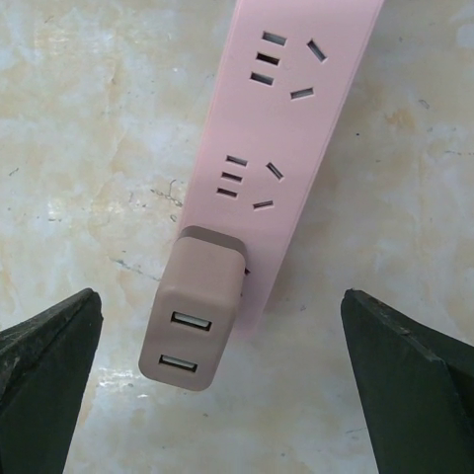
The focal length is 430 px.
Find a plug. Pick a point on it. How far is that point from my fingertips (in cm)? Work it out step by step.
Where the fingertips would meet: pixel (223, 299), depth ≈ 14.9 cm
Plug: pixel (198, 291), depth ≈ 13.5 cm
Forward = object depth − fingertip depth = 13.5 − 14.9 = -1.4 cm
Right of the fingertips ≈ -0.8 cm
Down from the fingertips ≈ -0.4 cm
Distance = √(forward² + right² + down²) = √((-1.4)² + (-0.8)² + (-0.4)²) = 1.7 cm
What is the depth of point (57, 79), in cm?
21.7
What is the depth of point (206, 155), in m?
0.153
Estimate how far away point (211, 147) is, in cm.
15.2
